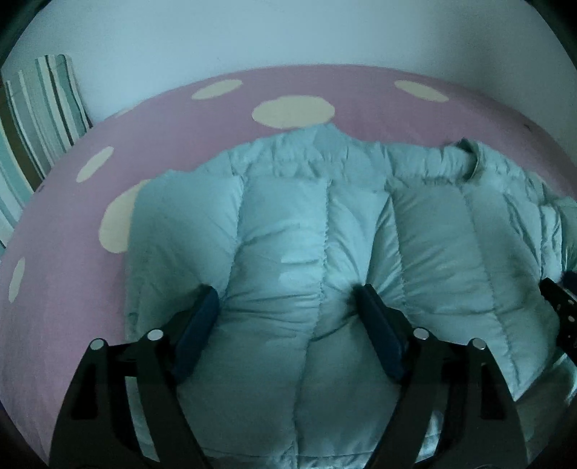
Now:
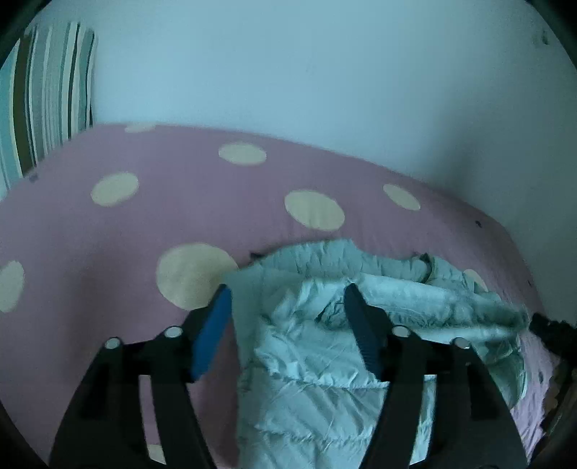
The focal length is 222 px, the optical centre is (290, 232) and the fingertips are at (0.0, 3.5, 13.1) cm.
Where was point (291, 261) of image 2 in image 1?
[224, 163]
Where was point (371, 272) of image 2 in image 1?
[369, 163]
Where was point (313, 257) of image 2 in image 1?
[263, 153]
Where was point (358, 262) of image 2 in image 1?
[341, 148]
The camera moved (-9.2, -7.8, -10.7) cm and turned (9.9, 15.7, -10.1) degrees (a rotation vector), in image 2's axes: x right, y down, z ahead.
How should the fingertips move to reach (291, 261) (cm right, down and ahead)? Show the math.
Same point in image 1: (224, 163)
Lens distortion: small
With the camera's turn undone = (224, 163) rotated by (-9.9, -15.7, 10.1) degrees = (167, 181)
Shift in x = 167 - 291 = -124 px
Pixels from centre = 167 - 290 = -123 px
Depth = (focal length * move right - pixels from centre * move ahead) / shift = (222 * (-9.2) - (-123) * (-10.7)) / (-124) = (-2042.4 - 1316.1) / (-124) = -3358.5 / (-124) = 27.1 cm
Right of the camera = (x - centre x) * depth / focal length = (291 - 290) * 27.1 / 222 = 0.1 cm
Down from the camera = (y - centre y) * depth / focal length = (261 - 232) * 27.1 / 222 = 3.5 cm
From the fingertips = (right, down, depth) - fingertips = (0.1, 3.5, 27.1) - (0.0, 3.5, 13.1) = (0.1, 0.0, 14.0) cm
Between the fingers? no
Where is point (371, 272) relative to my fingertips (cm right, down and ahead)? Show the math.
Same point in image 1: (369, 163)
Lens distortion: small
With the camera's turn undone = (369, 163) rotated by (-9.9, -15.7, 10.1) degrees = (310, 214)
Shift in x = 310 - 371 = -61 px
Pixels from centre = 310 - 290 = 20 px
Depth = (focal length * move right - pixels from centre * move ahead) / shift = (222 * (-9.2) - 20 * (-10.7)) / (-61) = (-2042.4 - (-214)) / (-61) = -1828.4 / (-61) = 30.0 cm
Right of the camera ~ 11.6 cm
Down from the camera ~ 5.8 cm
From the fingertips = (right, down, depth) - fingertips = (11.6, 5.8, 30.0) - (0.0, 3.5, 13.1) = (11.6, 2.3, 16.9) cm
Between the fingers? no
